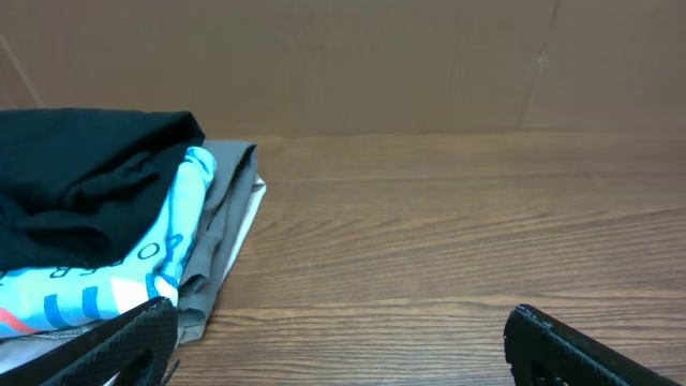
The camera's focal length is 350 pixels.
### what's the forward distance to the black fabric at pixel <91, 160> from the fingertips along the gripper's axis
Around 18.3 cm forward.

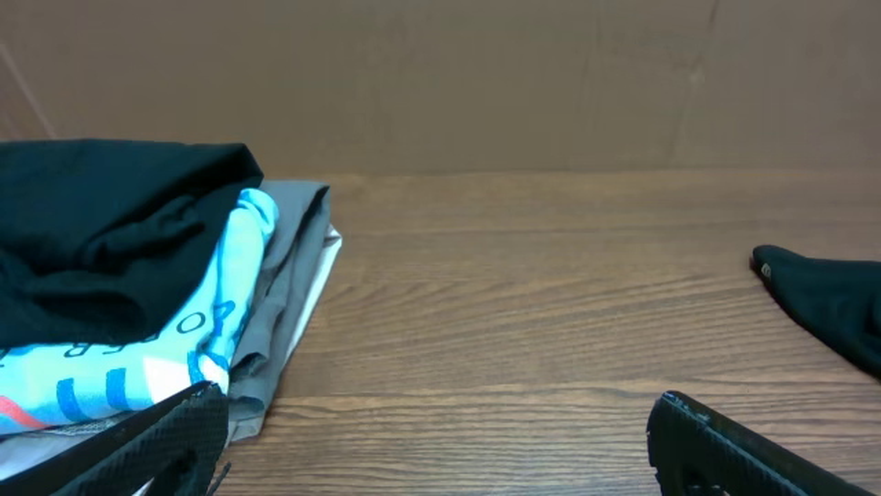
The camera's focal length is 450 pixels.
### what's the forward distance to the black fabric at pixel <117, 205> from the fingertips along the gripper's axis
Around 18.3 cm forward.

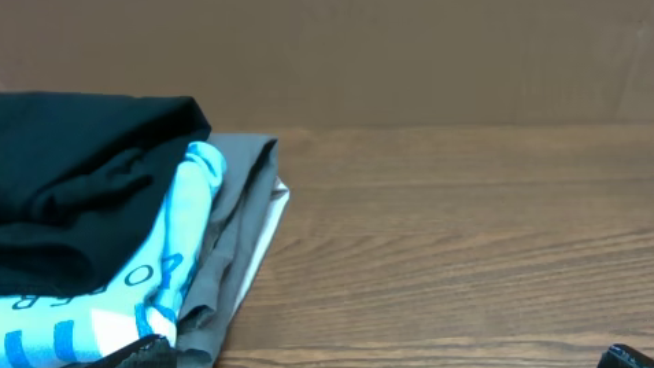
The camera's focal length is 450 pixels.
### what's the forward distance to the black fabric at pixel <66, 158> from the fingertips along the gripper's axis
Around 18.3 cm forward.

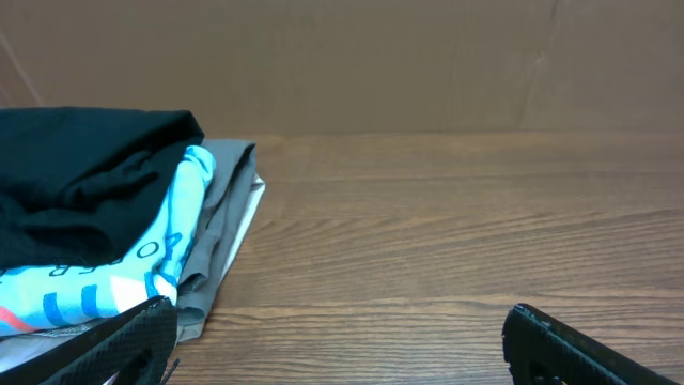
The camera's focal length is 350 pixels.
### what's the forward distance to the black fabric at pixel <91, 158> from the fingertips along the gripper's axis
Around 18.3 cm forward.

